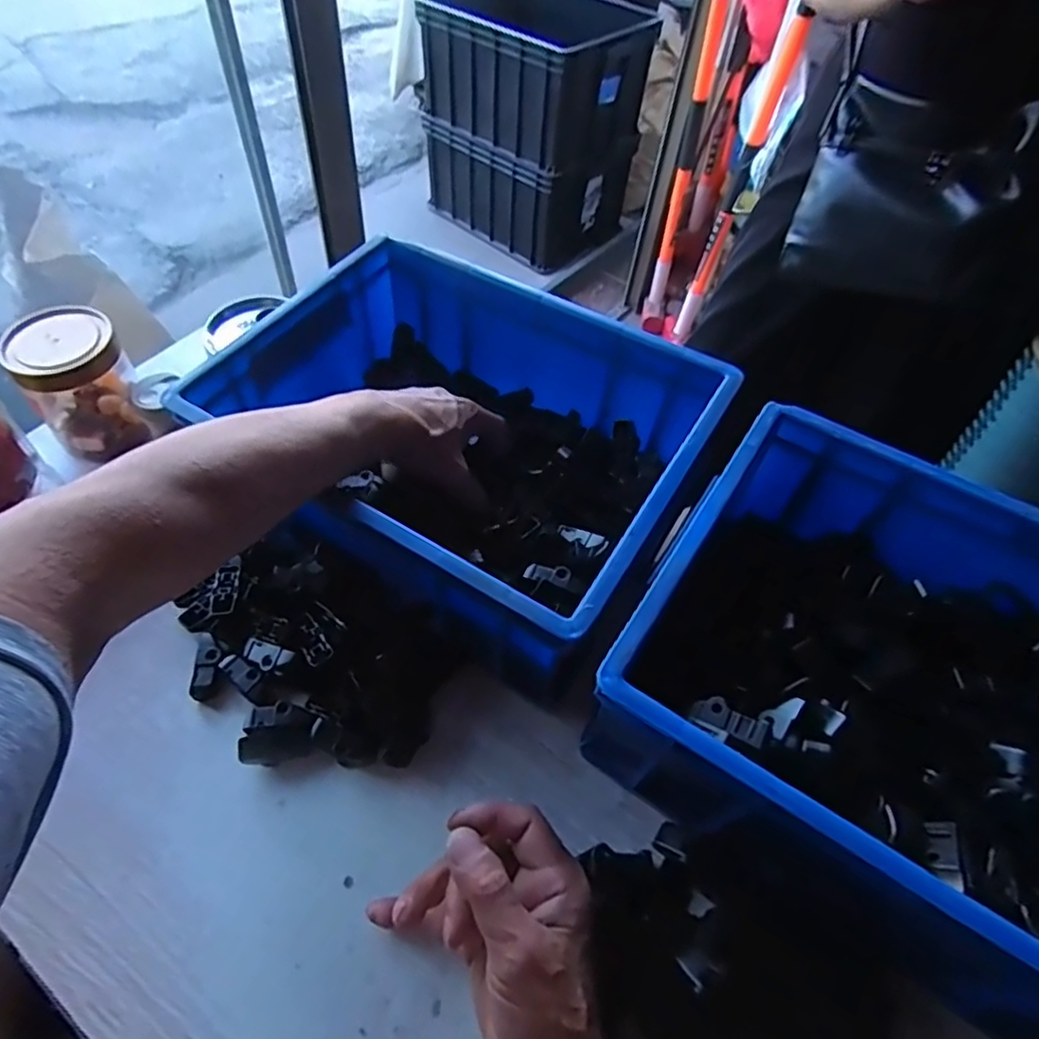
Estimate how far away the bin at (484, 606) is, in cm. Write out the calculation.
Endpoints: (189, 374), (590, 643)
Physical size ~ 38.4 cm
Size in the image = sqrt((590 - 189)**2 + (643 - 374)**2) = 483 px
Focal length ~ 640 px
Distance from the camera = focal length * physical size / size in the image = 640 * 38.4 / 483 = 50.9 cm
